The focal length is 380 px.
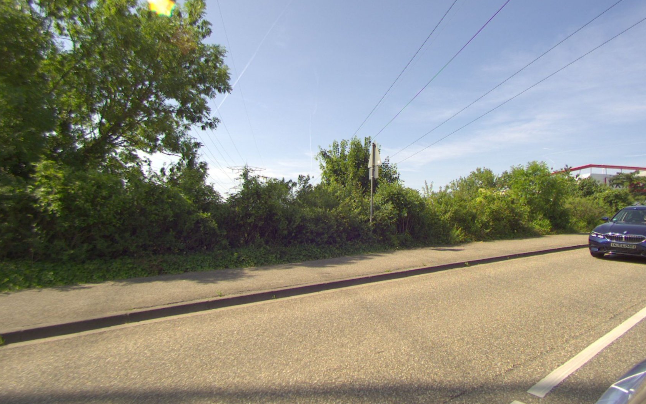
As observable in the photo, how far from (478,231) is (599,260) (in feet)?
14.8

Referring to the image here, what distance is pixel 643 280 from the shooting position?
7.37 metres

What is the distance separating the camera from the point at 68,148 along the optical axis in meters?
10.8

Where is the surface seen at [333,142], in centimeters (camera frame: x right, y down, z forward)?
(65, -371, 2455)

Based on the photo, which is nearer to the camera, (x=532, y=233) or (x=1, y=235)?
(x=1, y=235)

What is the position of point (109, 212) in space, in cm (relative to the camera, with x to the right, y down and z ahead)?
(-387, 19, 686)

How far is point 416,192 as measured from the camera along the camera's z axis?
12.1m

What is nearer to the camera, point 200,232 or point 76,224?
point 76,224

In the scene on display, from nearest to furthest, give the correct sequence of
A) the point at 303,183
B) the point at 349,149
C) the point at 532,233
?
the point at 303,183 → the point at 532,233 → the point at 349,149

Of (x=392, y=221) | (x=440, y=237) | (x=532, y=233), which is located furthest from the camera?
(x=532, y=233)

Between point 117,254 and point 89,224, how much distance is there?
936 millimetres

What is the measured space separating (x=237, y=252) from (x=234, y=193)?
151 cm

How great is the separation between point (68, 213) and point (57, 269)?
0.93 metres

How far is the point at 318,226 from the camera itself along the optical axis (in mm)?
9785

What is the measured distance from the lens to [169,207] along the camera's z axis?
7.41 metres

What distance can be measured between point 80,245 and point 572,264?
1076 centimetres

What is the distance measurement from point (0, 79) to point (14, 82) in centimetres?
111

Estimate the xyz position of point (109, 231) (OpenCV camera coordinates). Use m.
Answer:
(-3.86, 0.50, 6.85)

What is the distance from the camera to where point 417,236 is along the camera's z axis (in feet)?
41.1

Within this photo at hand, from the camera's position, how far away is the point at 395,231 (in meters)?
12.2

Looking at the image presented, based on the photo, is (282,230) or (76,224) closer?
(76,224)

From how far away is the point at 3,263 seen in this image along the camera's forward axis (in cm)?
620

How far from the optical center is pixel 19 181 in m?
7.27
